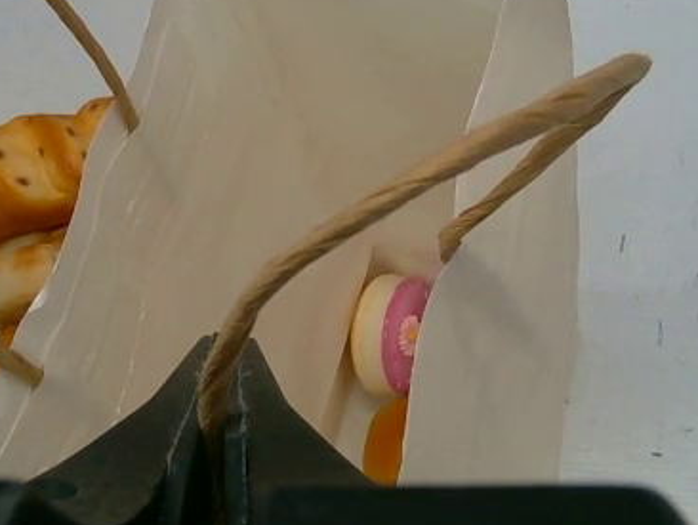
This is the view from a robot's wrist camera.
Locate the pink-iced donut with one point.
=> (395,333)
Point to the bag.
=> (296,71)
